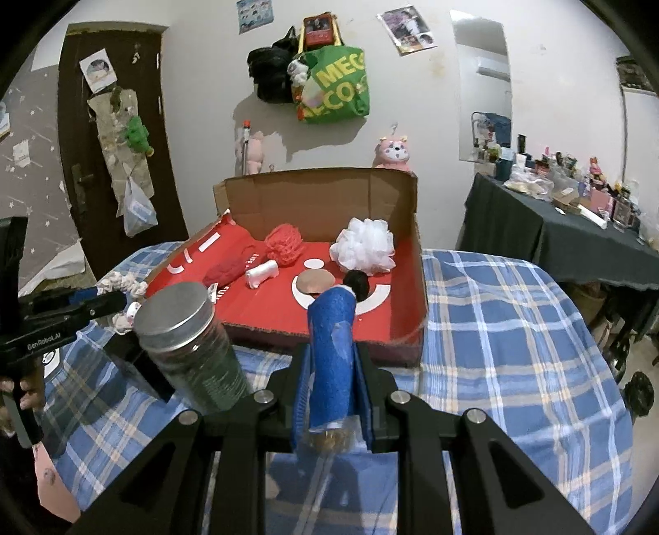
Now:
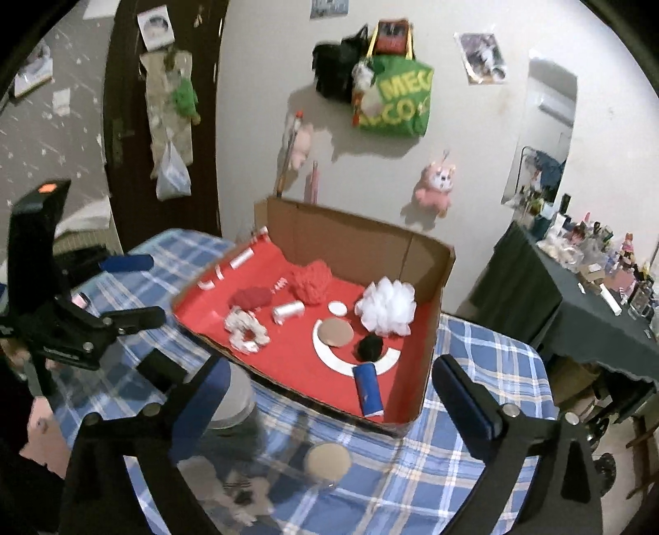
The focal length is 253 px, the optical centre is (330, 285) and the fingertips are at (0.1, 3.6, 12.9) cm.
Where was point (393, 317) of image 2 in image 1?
[371, 248]
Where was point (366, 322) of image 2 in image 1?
[345, 261]
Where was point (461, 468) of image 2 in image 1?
[503, 385]
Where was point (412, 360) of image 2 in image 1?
[405, 286]
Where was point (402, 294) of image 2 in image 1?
[375, 226]
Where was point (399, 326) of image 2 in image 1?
[381, 257]
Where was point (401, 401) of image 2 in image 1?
[404, 319]
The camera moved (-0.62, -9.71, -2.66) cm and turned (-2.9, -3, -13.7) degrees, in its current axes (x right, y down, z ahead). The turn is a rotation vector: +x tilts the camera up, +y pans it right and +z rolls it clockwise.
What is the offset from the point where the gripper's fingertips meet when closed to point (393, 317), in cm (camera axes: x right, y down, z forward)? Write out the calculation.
In image 1: (371, 248)
Lens distortion: small
With the camera's turn undone = (371, 248) rotated by (2.9, 3, 13.7) degrees = (394, 247)
Shift in y = 247 - 317 = -70 px
Pixels from centre = 247 - 285 = -38 px
Depth = (focal length * move down - pixels from centre * move ahead) / shift = (253 * (-9.71) - (-38) * (-2.66)) / (-70) = (-2456.63 - 101.08) / (-70) = -2557.71 / (-70) = 36.5 cm
Right of the camera ~ 9.4 cm
Down from the camera ~ 4.7 cm
From the fingertips = (right, down, depth) - fingertips = (9.4, 4.7, 36.5) - (0.1, 3.6, 12.9) = (9.3, 1.1, 23.6) cm
Would closing now pinch that exact spot? no
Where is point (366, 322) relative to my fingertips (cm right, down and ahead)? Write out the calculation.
In image 1: (345, 261)
Lens distortion: small
With the camera's turn undone = (345, 261) rotated by (2.9, 3, 13.7) degrees = (365, 254)
Shift in y = 254 - 322 = -68 px
Pixels from centre = 254 - 285 = -31 px
Depth = (focal length * move down - pixels from centre * move ahead) / shift = (253 * (-9.71) - (-31) * (-2.66)) / (-68) = (-2456.63 - 82.46) / (-68) = -2539.09 / (-68) = 37.3 cm
Right of the camera ~ 5.5 cm
Down from the camera ~ 5.5 cm
From the fingertips = (right, down, depth) - fingertips = (5.5, 5.5, 37.3) - (0.1, 3.6, 12.9) = (5.4, 1.9, 24.4) cm
Would closing now pinch that exact spot? no
